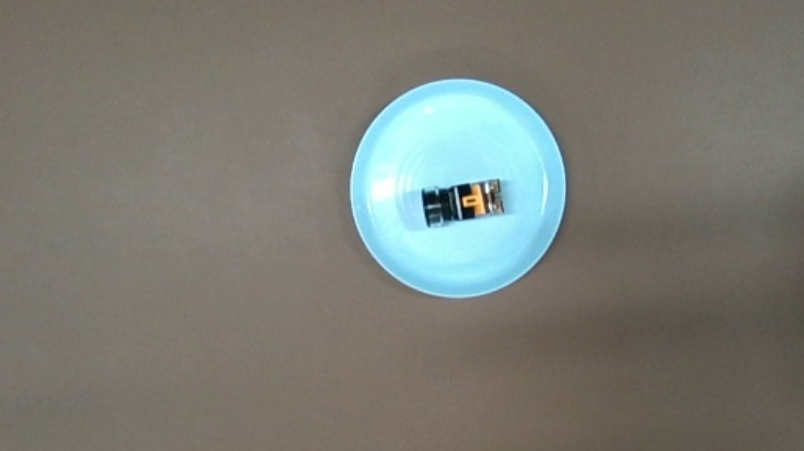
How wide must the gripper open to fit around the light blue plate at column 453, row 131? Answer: I'd estimate 185 millimetres.
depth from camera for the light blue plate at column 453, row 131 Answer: It's roughly 524 millimetres from the lens.
